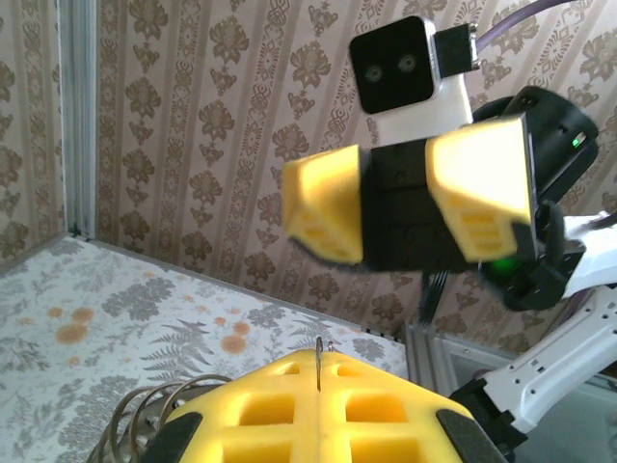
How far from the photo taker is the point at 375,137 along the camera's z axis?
651 millimetres

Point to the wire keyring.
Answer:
[318,354]

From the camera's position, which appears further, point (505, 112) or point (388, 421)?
point (505, 112)

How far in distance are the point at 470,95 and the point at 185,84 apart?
48.6cm

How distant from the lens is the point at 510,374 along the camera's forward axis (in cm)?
44.2

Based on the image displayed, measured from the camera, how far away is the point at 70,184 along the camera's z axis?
29.53 inches

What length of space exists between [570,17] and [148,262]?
2.681 feet

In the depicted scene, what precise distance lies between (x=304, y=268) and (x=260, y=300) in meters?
0.113

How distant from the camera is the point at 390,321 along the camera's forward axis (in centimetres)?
80.7

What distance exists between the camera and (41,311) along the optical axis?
573mm

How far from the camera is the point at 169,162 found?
0.729 meters

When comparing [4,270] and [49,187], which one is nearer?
[4,270]

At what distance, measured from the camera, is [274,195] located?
72.5 cm

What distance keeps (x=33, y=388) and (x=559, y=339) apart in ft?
2.106

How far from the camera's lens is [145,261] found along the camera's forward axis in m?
0.742

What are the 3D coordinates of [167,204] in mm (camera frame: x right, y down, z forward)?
(-297, -58, 769)

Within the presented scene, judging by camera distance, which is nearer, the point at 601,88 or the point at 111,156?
the point at 601,88

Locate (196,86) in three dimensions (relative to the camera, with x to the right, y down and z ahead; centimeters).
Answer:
(-20.4, -25.7, 65.9)
